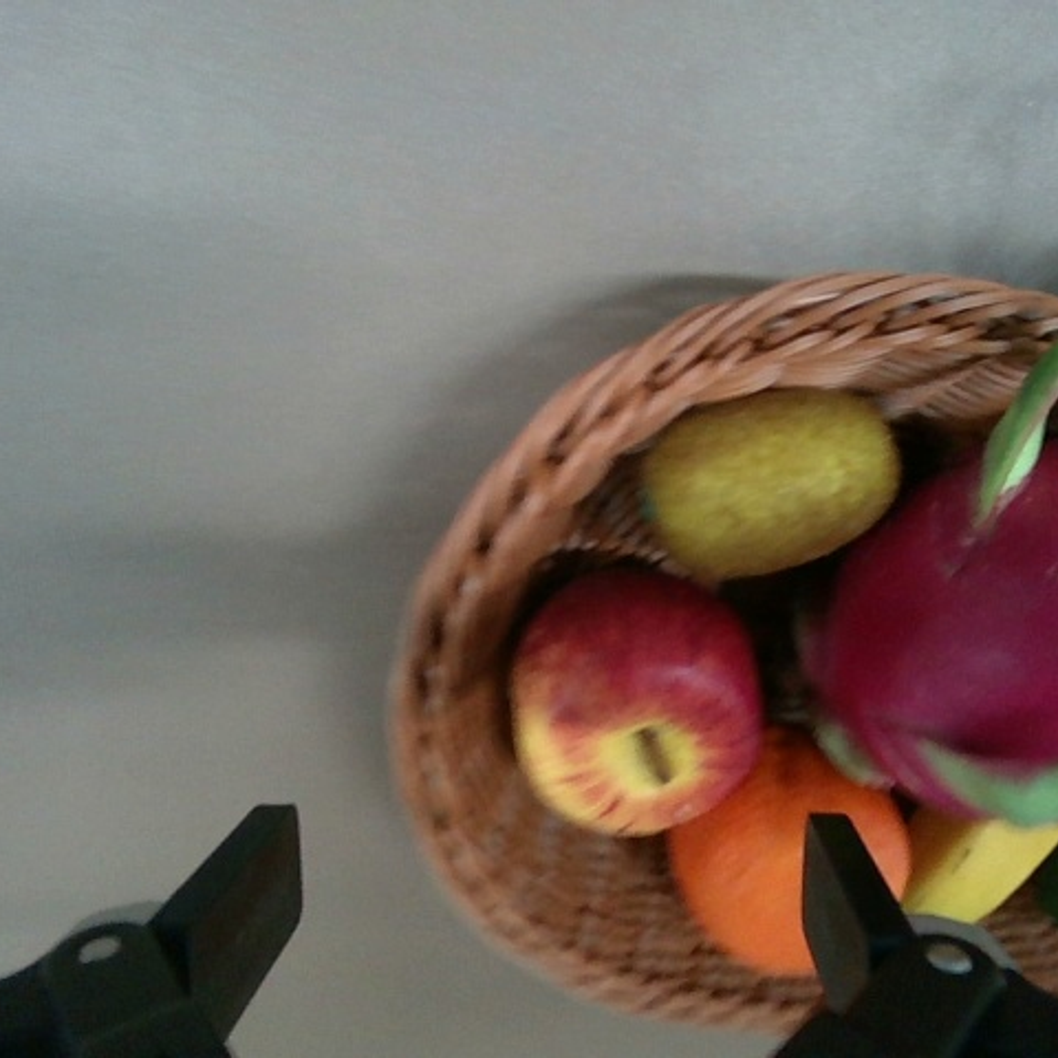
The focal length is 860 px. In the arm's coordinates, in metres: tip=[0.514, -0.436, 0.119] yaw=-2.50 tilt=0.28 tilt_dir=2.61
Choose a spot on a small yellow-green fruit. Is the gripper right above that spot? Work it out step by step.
Small yellow-green fruit: pixel (770, 479)
Where the gripper would land: (539, 701)
Offset right in the picture ≈ 0.059 m
Offset up in the picture ≈ 0.057 m
Picture right, in the arm's axes = (cos(yaw), sin(yaw)) = (cos(-2.50), sin(-2.50)) = (-0.801, -0.598)
Picture up, in the arm's axes = (-sin(yaw), cos(yaw)) = (0.598, -0.801)
Move = offset right · picture right + offset up · picture up = 0.059 · (-0.801, -0.598) + 0.057 · (0.598, -0.801) = (-0.013, -0.081) m
New position = tip + move = (0.514, -0.436) + (-0.013, -0.081) = (0.501, -0.517) m
Distance to move = √((-0.013)² + (-0.081)²) = 0.082 m
Lined up (within 0.02 m)? 0.082 ≥ 0.02, so no
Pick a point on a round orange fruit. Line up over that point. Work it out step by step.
Round orange fruit: pixel (776, 865)
Where the gripper would land: (539, 701)
Offset right in the picture ≈ 0.065 m
Offset up in the picture ≈ -0.056 m
Picture right, in the arm's axes = (cos(yaw), sin(yaw)) = (cos(-2.50), sin(-2.50)) = (-0.801, -0.598)
Picture up, in the arm's axes = (-sin(yaw), cos(yaw)) = (0.598, -0.801)
Move = offset right · picture right + offset up · picture up = 0.065 · (-0.801, -0.598) + (-0.056) · (0.598, -0.801) = (-0.086, 0.006) m
New position = tip + move = (0.514, -0.436) + (-0.086, 0.006) = (0.428, -0.430) m
Distance to move = √((-0.086)² + 0.006²) = 0.086 m
Already lined up (within 0.02 m)? 0.086 ≥ 0.02, so no
